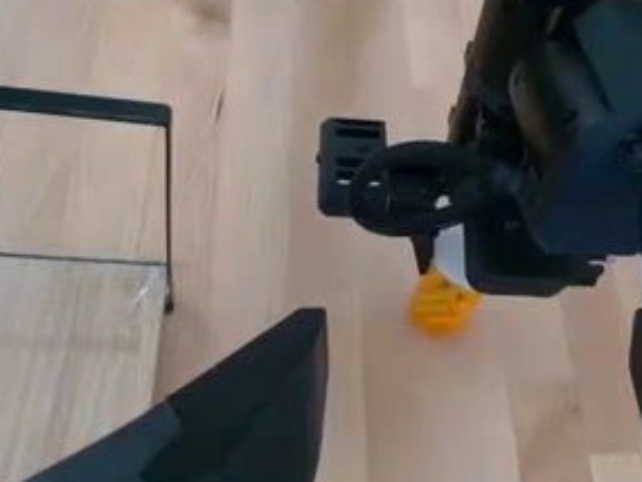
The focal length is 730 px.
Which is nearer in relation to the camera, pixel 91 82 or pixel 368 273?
pixel 368 273

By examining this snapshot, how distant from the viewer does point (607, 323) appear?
1.624ft

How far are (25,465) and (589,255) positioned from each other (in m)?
0.276

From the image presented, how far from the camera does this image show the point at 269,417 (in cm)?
8.2

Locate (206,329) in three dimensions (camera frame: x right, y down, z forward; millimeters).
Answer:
(-67, 53, 454)

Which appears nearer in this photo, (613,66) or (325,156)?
(613,66)

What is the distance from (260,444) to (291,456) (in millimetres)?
14

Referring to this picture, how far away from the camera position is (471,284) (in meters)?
0.319

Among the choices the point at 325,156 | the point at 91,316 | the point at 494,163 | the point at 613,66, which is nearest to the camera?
the point at 613,66

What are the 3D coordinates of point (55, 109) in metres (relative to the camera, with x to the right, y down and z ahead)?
(-0.102, -0.052, 0.297)

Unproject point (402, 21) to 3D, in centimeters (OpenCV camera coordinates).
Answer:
(6.9, -18.3, 60.5)

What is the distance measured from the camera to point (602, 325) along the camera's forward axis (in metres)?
0.493

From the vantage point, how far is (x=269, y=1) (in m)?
0.593

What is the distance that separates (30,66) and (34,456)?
28.5cm

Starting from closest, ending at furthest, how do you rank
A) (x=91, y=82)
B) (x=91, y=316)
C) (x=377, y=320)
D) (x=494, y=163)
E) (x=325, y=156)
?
1. (x=494, y=163)
2. (x=325, y=156)
3. (x=91, y=316)
4. (x=377, y=320)
5. (x=91, y=82)

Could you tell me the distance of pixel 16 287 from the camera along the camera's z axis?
403 mm

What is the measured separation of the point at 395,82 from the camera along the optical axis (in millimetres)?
572

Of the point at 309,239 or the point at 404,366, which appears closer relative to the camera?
the point at 404,366

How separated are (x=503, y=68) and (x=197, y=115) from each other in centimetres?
28.8

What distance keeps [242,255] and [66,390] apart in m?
0.142

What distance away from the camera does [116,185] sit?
19.39 inches

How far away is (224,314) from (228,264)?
0.112ft

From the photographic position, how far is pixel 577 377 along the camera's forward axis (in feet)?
1.547
